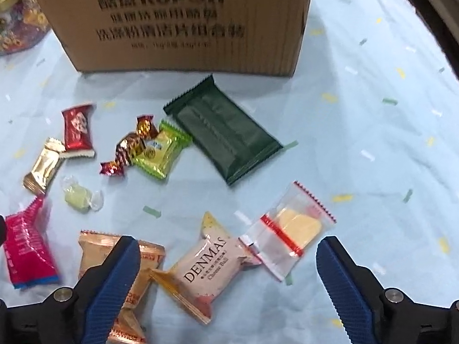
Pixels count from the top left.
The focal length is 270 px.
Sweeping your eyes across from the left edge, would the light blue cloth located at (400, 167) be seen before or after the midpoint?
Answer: after
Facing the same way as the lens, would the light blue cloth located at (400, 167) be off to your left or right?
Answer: right
